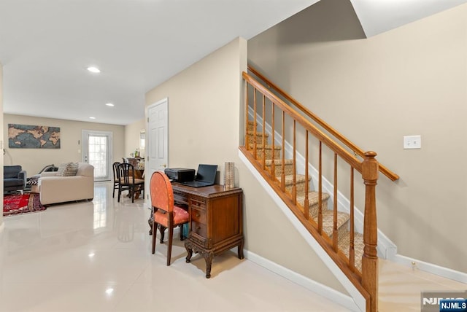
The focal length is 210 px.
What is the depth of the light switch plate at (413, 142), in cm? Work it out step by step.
Edges: (403, 142), (421, 142)
Physical size ~ 17.3 cm
Size in pixels = 421 - 403 = 18 px
Distance = focal length * physical size / size in pixels = 210 * 17.3 / 18 = 201.8 cm
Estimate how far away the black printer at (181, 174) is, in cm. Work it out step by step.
Edges: (164, 173), (195, 173)
Physical size ~ 38.9 cm
Size in pixels = 195 - 164 = 31 px
Distance = focal length * physical size / size in pixels = 210 * 38.9 / 31 = 263.5 cm
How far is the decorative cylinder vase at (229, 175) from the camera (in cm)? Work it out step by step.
Edges: (229, 161), (229, 189)
Physical size ~ 29.5 cm
Size in pixels = 189 - 161 = 28 px
Distance = focal length * physical size / size in pixels = 210 * 29.5 / 28 = 221.2 cm
